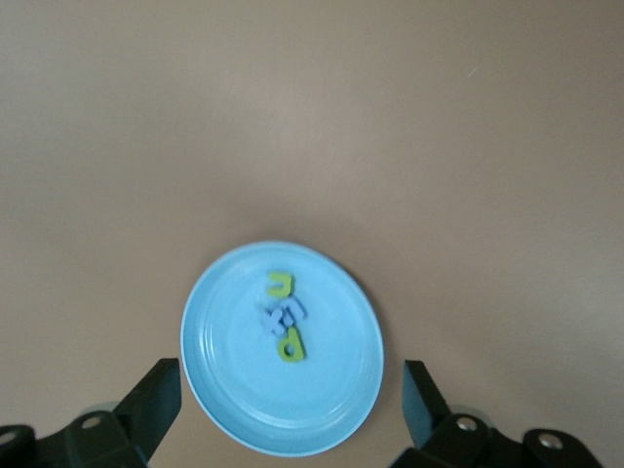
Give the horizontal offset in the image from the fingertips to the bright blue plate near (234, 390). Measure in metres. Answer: left 0.071 m
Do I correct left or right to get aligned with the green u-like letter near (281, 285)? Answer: left
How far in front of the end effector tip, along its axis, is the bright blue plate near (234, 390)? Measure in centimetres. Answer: about 20.5 cm
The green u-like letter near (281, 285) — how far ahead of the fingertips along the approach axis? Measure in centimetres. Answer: about 20.0 cm
